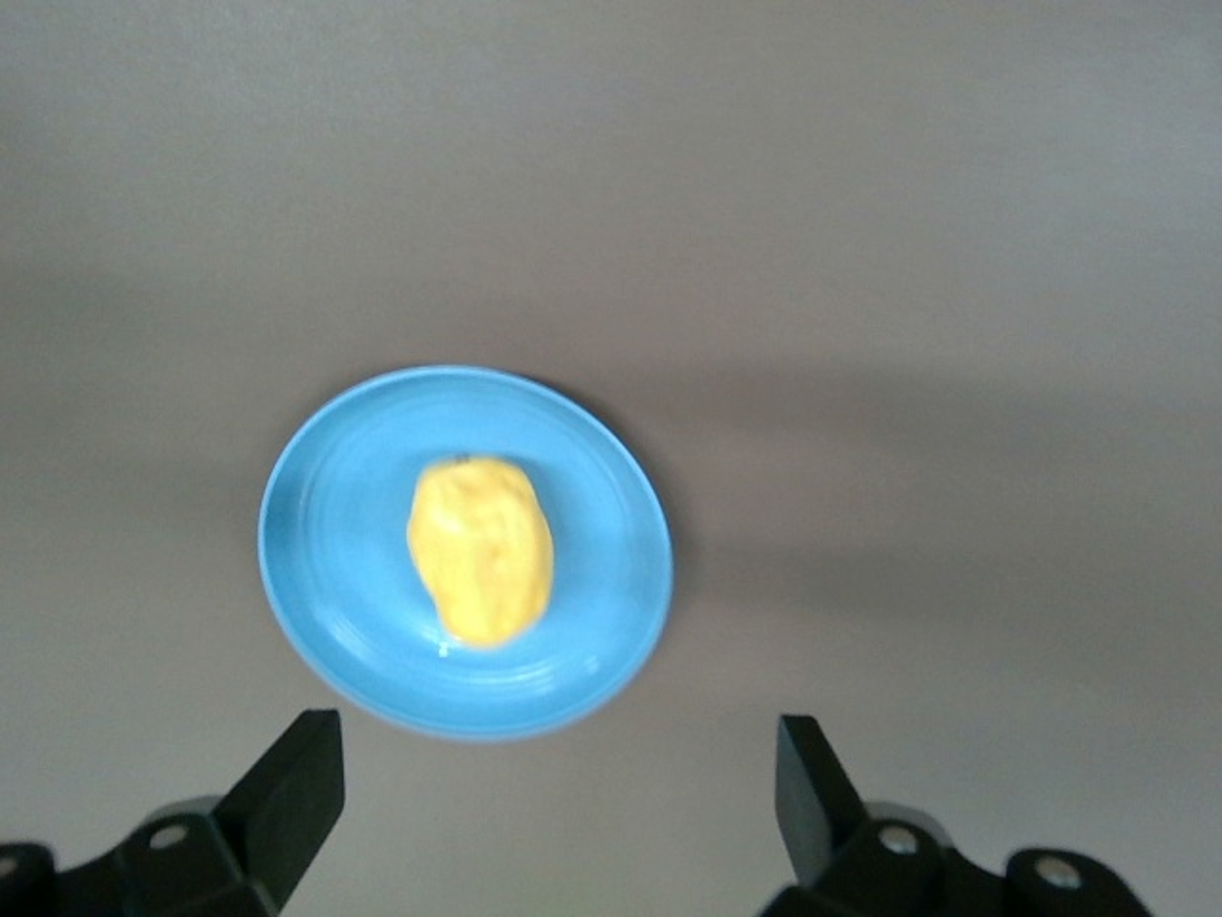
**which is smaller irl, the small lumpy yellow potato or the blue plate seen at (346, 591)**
the small lumpy yellow potato

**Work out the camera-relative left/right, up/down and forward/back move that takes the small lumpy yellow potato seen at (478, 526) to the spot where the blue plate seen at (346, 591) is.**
7.9 cm to the left, then 3.8 cm down, then 6.2 cm forward

